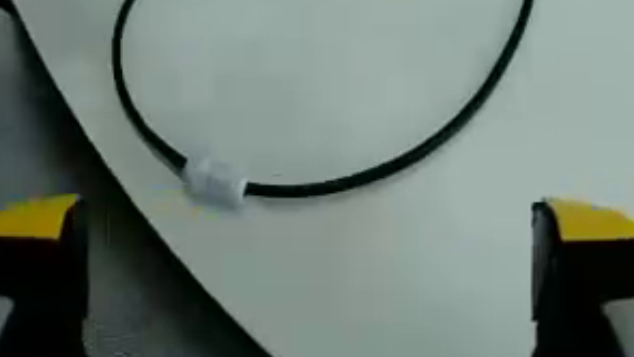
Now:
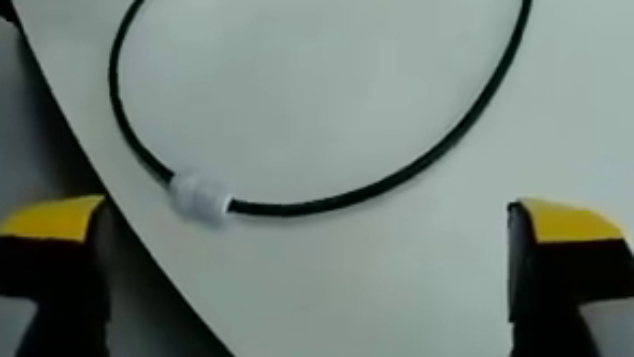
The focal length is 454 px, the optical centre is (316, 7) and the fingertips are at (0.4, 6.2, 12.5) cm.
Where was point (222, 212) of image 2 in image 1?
[238, 196]
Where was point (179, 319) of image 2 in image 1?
[199, 307]
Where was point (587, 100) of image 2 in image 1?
[596, 79]
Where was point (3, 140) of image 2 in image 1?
[0, 133]
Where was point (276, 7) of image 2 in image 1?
out of view
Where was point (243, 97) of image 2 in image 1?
[251, 78]
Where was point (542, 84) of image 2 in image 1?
[550, 65]
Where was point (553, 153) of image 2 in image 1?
[564, 134]
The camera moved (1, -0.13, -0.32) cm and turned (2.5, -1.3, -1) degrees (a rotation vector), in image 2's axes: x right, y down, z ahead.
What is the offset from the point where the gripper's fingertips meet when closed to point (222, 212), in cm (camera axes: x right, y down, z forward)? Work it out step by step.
Same point in image 1: (238, 196)
Lens distortion: too large to triangulate
Depth by eye ≈ 19.7 cm
Right of the camera ≈ -4.5 cm
Down from the camera ≈ 9.8 cm
From the fingertips = (right, down, depth) - fingertips = (-4.5, 9.8, 19.7) - (0.4, 6.2, 12.5) = (-4.9, 3.6, 7.2) cm
Between the fingers? no
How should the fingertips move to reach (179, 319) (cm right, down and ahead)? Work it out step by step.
Same point in image 1: (199, 307)
Lens distortion: too large to triangulate
Depth by eye ≈ 17.4 cm
Right of the camera ≈ -6.6 cm
Down from the camera ≈ 15.1 cm
From the fingertips = (right, down, depth) - fingertips = (-6.6, 15.1, 17.4) - (0.4, 6.2, 12.5) = (-7.0, 8.9, 4.9) cm
Between the fingers? no
